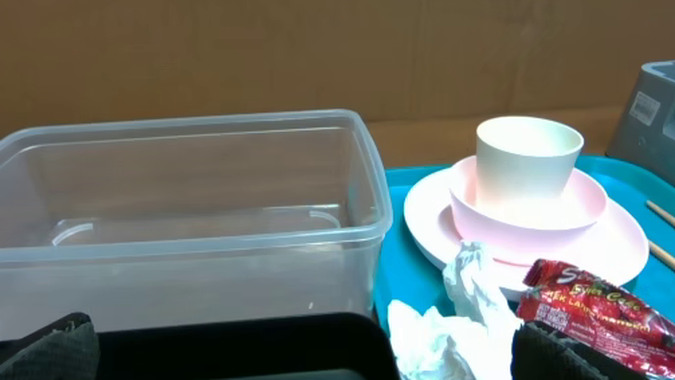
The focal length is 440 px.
Find the real distance, not the image one, between the pink bowl seen at (x=528, y=235) and the black tray seen at (x=239, y=377). Use centimeters. Answer in JSON. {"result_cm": 22.1}
Find the real distance, not the image one, between point (x=466, y=35) and point (x=451, y=301). Use centimeters. Answer in JSON. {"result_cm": 38.5}
Find the real distance, not the image one, between point (x=412, y=27) and point (x=473, y=38). Use centimeters. Answer in JSON. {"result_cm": 8.3}
Find the real distance, not the image one, between point (x=376, y=43) and point (x=116, y=336). Use centimeters. Answer in JSON. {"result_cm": 45.5}
